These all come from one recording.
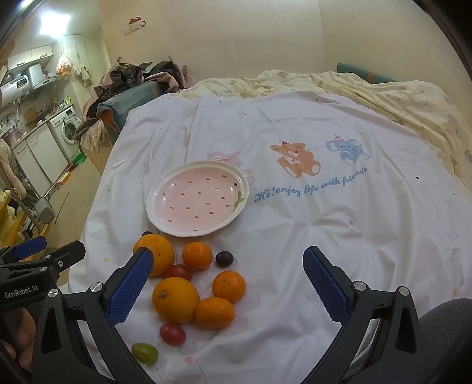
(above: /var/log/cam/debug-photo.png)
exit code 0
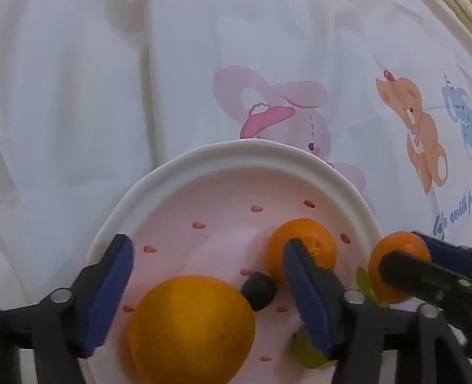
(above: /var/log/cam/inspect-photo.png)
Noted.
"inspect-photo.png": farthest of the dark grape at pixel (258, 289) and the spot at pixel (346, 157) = The spot at pixel (346, 157)
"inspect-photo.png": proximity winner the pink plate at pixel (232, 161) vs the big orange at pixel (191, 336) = The big orange
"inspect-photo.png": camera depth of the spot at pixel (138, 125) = 0.156 m
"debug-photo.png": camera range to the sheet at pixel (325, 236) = 0.254 m
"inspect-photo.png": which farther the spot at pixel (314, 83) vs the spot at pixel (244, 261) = The spot at pixel (314, 83)
